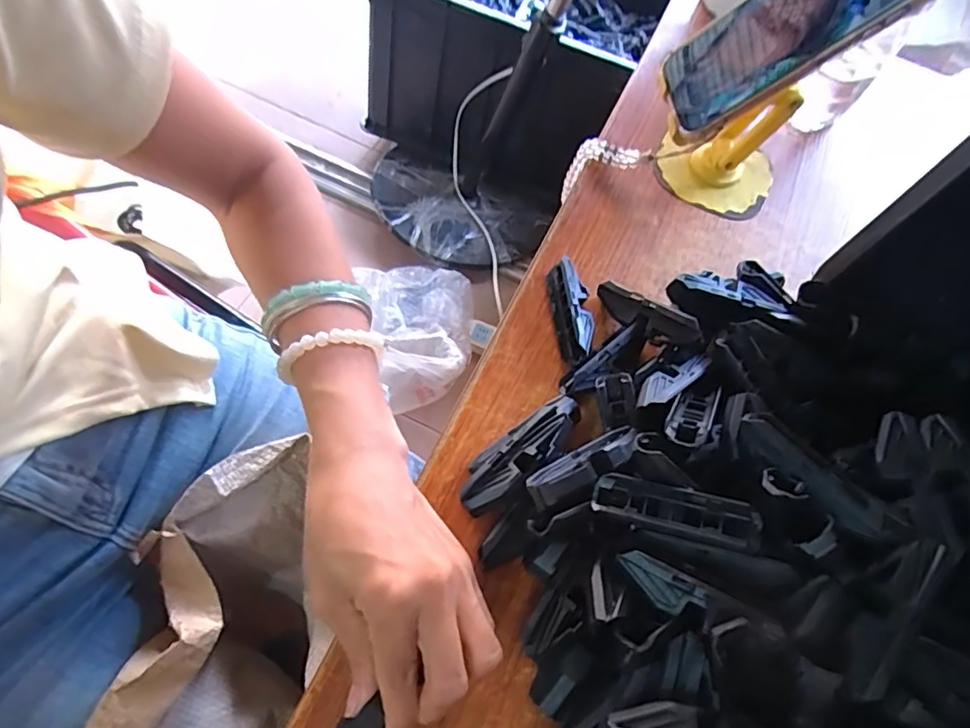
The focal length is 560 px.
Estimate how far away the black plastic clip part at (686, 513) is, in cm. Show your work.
Endpoints: (593, 491), (760, 532)
Actual size ≈ 8.0 cm
Apparent size = √((760 - 593)² + (532 - 491)²) = 172 px
Depth = focal length × actual size / apparent size = 560 × 8.0 / 172 = 26.0 cm
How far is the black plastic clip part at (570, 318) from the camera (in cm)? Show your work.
Endpoints: (559, 259), (582, 362)
Actual size ≈ 6.8 cm
Apparent size = √((582 - 559)² + (362 - 259)²) = 106 px
Depth = focal length × actual size / apparent size = 560 × 6.8 / 106 = 35.9 cm
